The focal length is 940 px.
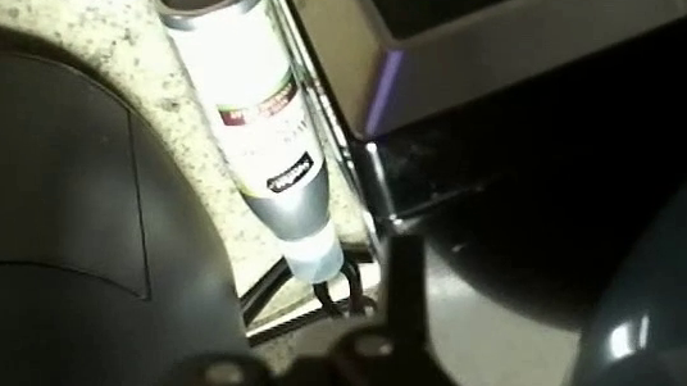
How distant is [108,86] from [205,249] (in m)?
0.100

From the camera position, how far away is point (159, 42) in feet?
1.645

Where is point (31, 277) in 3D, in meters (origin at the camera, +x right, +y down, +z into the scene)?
(-0.118, 0.032, 0.371)

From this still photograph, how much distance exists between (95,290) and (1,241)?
0.130 ft

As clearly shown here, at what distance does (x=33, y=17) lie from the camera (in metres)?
0.473

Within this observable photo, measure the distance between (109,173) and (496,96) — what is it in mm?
274

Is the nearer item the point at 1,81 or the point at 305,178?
the point at 1,81

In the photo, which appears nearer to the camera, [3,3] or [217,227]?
[3,3]

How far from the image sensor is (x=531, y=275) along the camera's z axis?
24.5cm

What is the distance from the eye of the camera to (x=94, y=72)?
504 mm

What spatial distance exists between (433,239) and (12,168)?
0.243m

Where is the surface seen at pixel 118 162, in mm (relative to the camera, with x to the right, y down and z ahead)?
(-104, -14, 452)

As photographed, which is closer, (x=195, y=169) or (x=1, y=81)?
(x=1, y=81)

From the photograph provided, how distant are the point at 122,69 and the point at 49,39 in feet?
0.130

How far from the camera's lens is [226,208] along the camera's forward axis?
58.3 cm

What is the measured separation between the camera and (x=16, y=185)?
0.403 m

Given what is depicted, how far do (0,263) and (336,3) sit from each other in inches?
7.99

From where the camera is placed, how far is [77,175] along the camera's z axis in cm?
42.4

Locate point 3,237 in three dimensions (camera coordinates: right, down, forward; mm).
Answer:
(-131, 18, 381)

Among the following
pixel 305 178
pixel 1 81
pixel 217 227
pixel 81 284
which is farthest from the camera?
pixel 217 227

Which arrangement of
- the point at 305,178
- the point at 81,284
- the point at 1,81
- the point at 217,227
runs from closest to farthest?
the point at 81,284, the point at 1,81, the point at 305,178, the point at 217,227

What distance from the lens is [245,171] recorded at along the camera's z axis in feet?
1.667

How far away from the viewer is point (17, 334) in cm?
35.1
